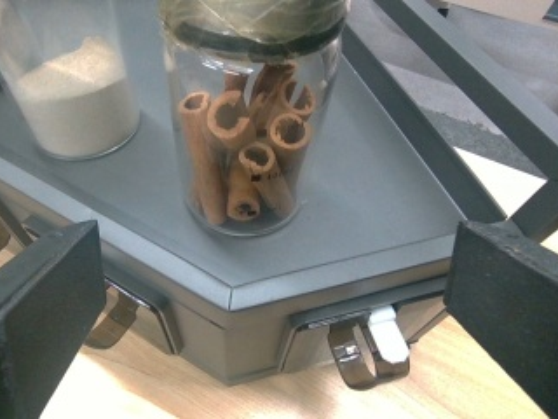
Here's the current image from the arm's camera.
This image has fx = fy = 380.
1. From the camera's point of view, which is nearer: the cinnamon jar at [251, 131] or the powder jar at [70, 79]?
The cinnamon jar is the nearer one.
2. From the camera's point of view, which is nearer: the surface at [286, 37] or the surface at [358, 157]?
The surface at [286, 37] is the nearer one.
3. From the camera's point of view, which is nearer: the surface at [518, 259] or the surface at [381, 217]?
The surface at [518, 259] is the nearer one.
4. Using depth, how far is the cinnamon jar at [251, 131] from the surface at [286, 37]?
They're about 1.3 in apart.
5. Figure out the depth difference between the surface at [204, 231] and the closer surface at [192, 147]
Around 1.3 in deeper.
